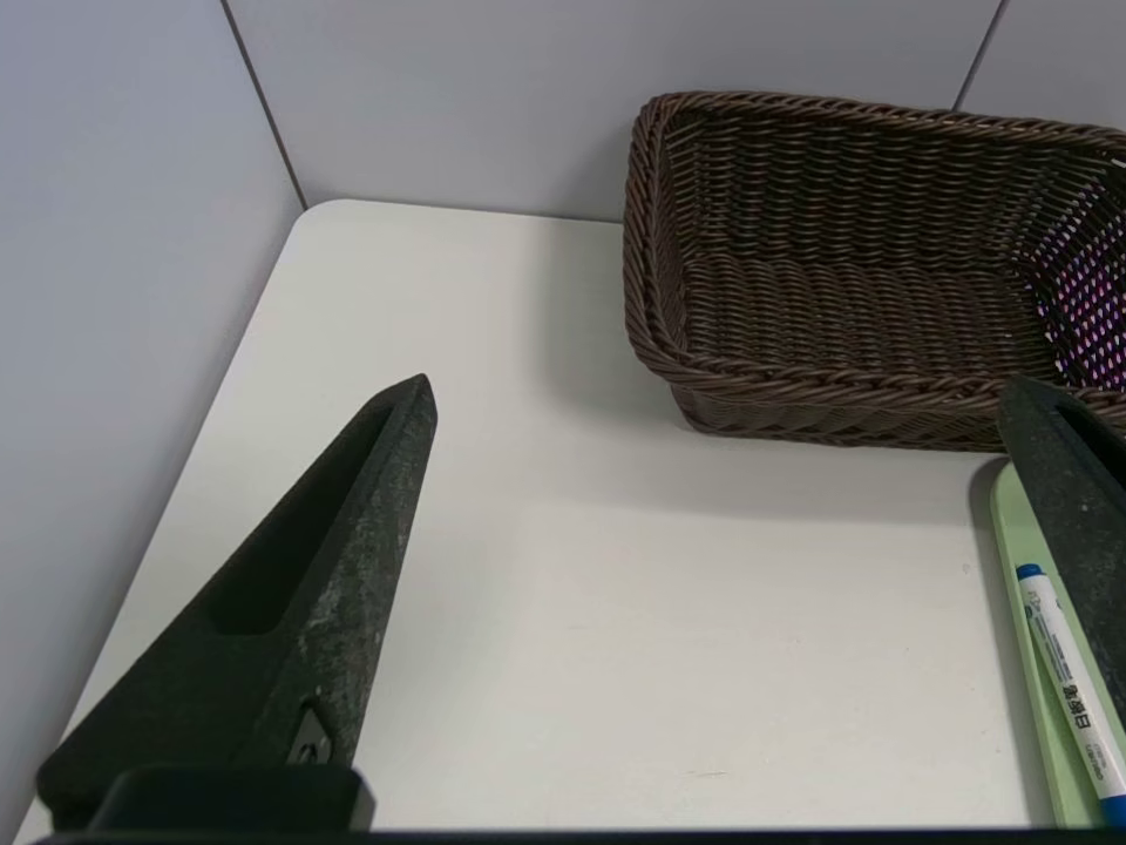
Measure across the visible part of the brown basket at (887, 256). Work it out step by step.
Actual size ≈ 19.0 cm
Opposite edges: (931, 448), (954, 113)
Apparent size = √((954 - 931)² + (448 - 113)²) = 336 px
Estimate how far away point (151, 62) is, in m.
0.35
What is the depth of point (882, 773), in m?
0.33
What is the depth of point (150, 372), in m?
0.38
